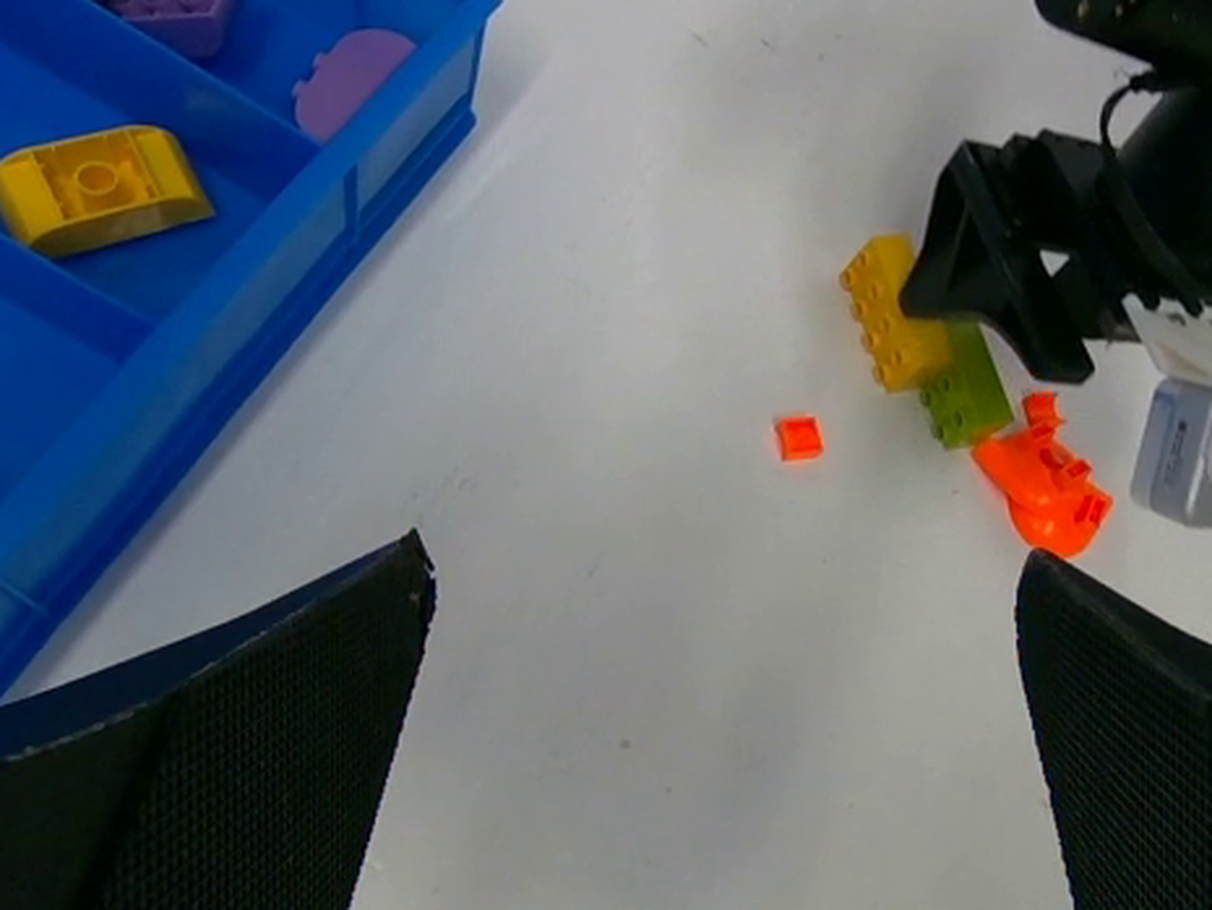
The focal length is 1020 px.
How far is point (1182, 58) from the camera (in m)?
0.275
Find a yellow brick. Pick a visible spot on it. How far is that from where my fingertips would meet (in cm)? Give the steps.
Where the fingertips would meet: at (716, 566), depth ≈ 14.9 cm
Yellow brick: at (100, 186), depth ≈ 35.4 cm
Forward = object depth - fingertip depth = 35.4 - 14.9 = 20.5 cm
Right of the fingertips ≈ -22.5 cm
Down from the fingertips ≈ -10.8 cm
Straight-line distance = sqrt(forward^2 + right^2 + down^2) = sqrt(20.5^2 + (-22.5)^2 + (-10.8)^2) = 32.3 cm
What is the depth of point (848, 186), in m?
0.498
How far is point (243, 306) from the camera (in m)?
0.310
